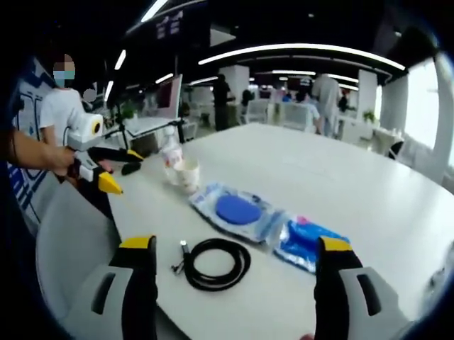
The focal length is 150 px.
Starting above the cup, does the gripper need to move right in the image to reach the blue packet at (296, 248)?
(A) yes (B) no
A
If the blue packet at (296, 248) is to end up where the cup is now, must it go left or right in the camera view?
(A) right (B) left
B
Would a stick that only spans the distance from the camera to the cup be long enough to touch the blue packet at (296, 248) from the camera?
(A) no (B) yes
B
